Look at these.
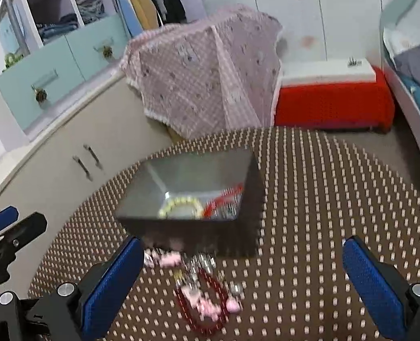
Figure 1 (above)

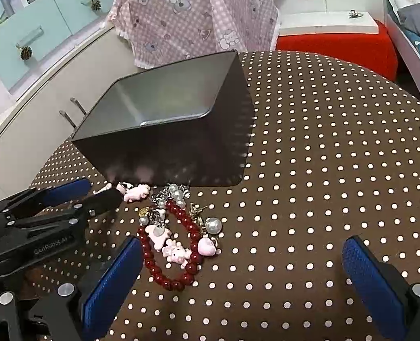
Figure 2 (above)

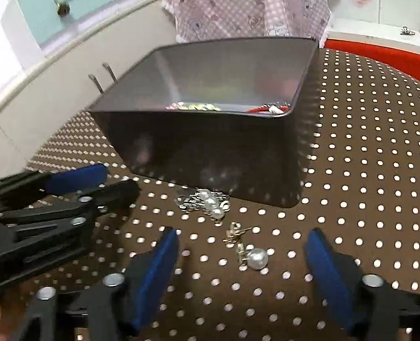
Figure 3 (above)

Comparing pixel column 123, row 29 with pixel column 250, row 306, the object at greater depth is pixel column 123, row 29.
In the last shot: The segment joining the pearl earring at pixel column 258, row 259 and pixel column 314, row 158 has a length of 8.3 cm.
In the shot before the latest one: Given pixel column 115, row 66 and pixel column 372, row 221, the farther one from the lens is pixel column 115, row 66.
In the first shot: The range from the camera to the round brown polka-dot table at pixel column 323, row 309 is 16.7 cm.
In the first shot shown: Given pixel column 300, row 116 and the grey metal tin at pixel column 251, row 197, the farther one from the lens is pixel column 300, row 116.
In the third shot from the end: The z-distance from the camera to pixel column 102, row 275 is 8.1 cm.
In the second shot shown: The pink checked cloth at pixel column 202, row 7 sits 78.5 cm from the camera.
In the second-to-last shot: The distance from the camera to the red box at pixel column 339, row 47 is 104.4 cm.
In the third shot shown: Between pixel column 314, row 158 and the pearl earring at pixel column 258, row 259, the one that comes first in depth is the pearl earring at pixel column 258, row 259.
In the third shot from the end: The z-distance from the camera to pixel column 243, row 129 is 41.2 cm.
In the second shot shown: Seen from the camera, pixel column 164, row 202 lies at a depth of 19.5 cm.
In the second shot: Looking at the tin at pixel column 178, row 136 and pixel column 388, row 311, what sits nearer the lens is pixel column 388, row 311.
